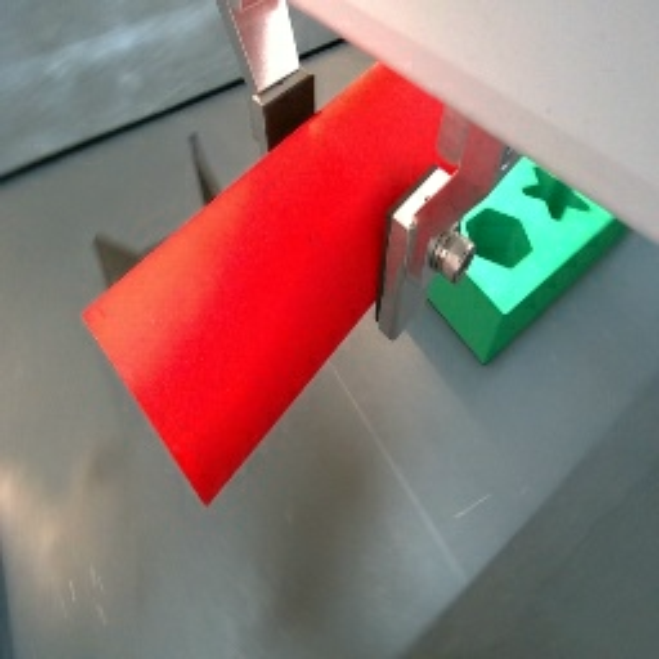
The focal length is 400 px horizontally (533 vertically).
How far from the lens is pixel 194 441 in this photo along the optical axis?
0.100 m

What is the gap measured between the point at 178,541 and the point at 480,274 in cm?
25.7

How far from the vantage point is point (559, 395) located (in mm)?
311

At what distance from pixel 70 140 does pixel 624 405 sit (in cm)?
58.0

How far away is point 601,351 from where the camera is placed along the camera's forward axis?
33.0cm

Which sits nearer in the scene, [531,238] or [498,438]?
[498,438]

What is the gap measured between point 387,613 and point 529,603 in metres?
0.079

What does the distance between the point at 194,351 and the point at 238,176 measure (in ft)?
1.209

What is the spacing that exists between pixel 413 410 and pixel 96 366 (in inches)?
10.06

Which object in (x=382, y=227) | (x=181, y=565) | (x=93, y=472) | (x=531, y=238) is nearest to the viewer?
(x=382, y=227)

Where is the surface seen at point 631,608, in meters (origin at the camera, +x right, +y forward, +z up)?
(0.145, 0.187, -0.098)

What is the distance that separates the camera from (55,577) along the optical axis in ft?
0.828

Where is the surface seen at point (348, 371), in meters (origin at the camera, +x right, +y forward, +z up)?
(0.021, 0.323, -0.026)

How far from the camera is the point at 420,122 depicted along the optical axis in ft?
0.449

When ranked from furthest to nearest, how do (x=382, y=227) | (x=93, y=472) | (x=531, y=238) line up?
1. (x=531, y=238)
2. (x=93, y=472)
3. (x=382, y=227)

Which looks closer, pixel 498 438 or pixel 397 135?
pixel 397 135

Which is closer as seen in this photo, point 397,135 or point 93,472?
point 397,135

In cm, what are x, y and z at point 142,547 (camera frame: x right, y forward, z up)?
(-11.7, 26.0, -10.7)

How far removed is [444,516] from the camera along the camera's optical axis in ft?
0.883

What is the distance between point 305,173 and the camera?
0.121 m

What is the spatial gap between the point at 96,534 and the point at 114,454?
43 mm

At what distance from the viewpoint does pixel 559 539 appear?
0.236 meters

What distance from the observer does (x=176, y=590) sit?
0.248 m
